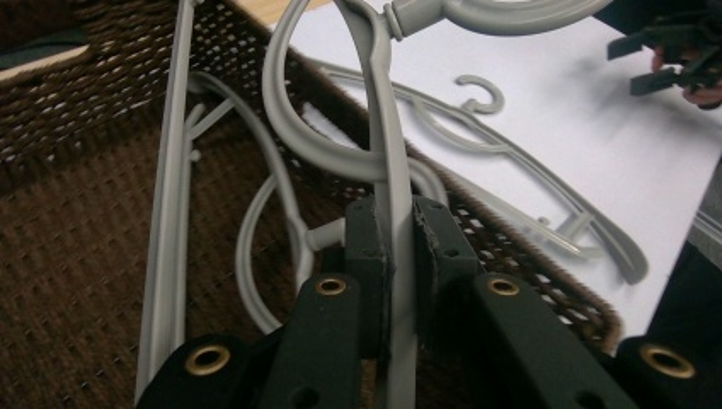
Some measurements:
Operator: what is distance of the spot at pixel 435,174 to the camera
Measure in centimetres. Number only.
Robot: 21.0
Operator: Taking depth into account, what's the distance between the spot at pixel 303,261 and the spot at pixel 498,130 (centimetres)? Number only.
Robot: 30.4
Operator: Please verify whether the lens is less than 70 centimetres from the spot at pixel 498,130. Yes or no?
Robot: yes
